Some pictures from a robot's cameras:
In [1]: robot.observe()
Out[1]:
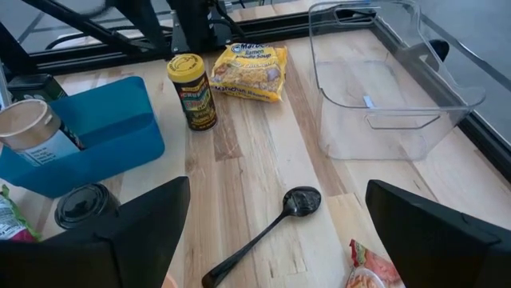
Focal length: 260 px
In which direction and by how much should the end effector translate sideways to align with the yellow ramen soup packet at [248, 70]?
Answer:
left 2.4 centimetres
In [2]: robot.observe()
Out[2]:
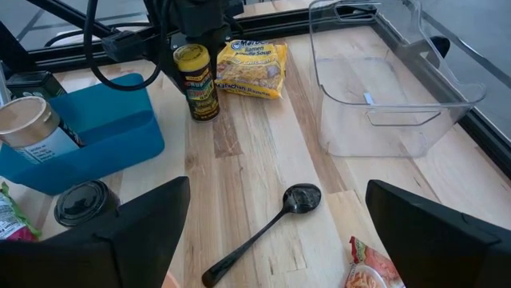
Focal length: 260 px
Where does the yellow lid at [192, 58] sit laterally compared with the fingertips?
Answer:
left 9.4 centimetres
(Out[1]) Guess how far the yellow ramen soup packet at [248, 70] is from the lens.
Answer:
43.0 centimetres
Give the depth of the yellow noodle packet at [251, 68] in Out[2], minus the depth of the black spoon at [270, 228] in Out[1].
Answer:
12.8 centimetres
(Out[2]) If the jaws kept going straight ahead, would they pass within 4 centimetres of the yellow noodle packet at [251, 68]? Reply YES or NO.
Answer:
YES
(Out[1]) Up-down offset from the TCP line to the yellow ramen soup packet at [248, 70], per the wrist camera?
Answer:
up 2.0 centimetres
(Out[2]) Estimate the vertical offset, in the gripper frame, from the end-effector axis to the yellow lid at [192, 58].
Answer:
up 4.3 centimetres
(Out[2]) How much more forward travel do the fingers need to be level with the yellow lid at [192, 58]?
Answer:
25.8 centimetres
